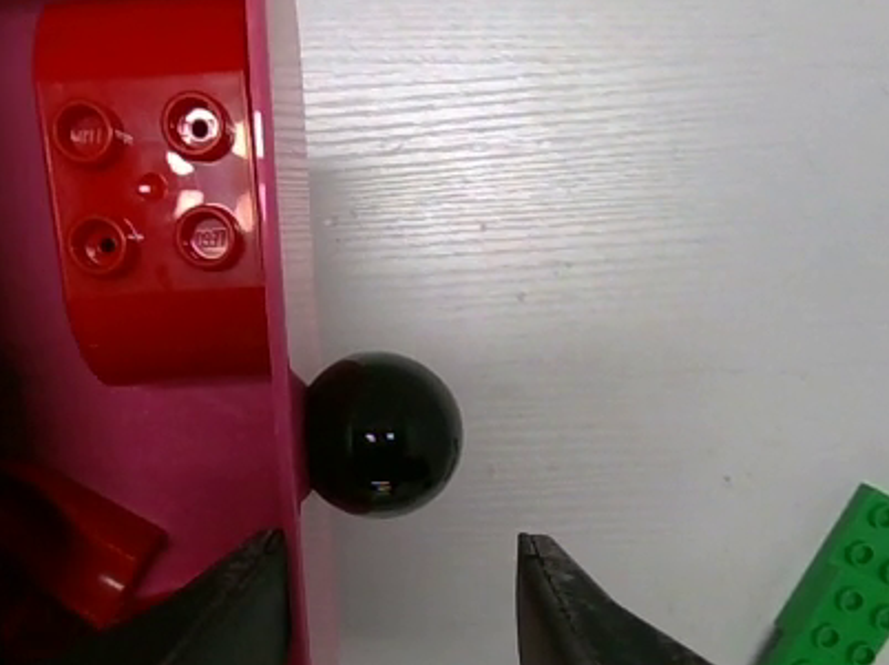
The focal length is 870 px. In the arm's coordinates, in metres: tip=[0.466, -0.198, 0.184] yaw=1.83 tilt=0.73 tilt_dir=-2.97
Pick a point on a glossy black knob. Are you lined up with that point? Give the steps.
Glossy black knob: at (379, 414)
Going straight down, the gripper lands at: (399, 527)
Gap right in the picture ≈ -0.003 m
Gap up in the picture ≈ 0.023 m
Picture right, in the arm's axes = (cos(yaw), sin(yaw)) = (cos(1.83), sin(1.83)) = (-0.256, 0.967)
Picture up, in the arm's axes = (-sin(yaw), cos(yaw)) = (-0.967, -0.256)
Move = gap right * picture right + gap up * picture up = -0.003 * (-0.256, 0.967) + 0.023 * (-0.967, -0.256) = (-0.021, -0.009) m
New position = tip + move = (0.466, -0.198) + (-0.021, -0.009) = (0.445, -0.207) m
Distance to move = sqrt((-0.021)^2 + (-0.009)^2) = 0.023 m
Lined up (within 0.02 m)? 0.023 >= 0.02, so no
